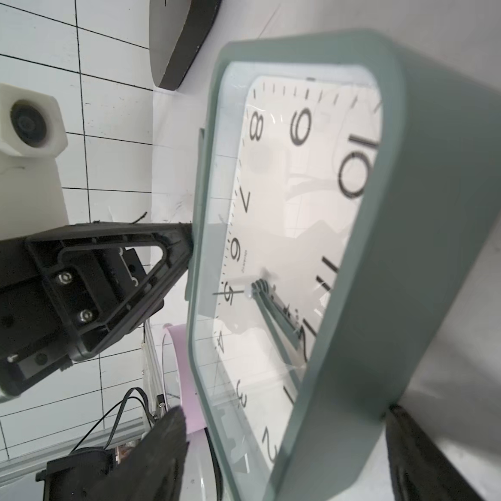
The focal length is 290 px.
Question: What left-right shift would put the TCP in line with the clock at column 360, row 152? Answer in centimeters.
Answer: Right 1.7 centimeters

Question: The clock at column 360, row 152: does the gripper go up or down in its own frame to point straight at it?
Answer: Up

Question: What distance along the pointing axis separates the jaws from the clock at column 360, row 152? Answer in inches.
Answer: 0.4 inches

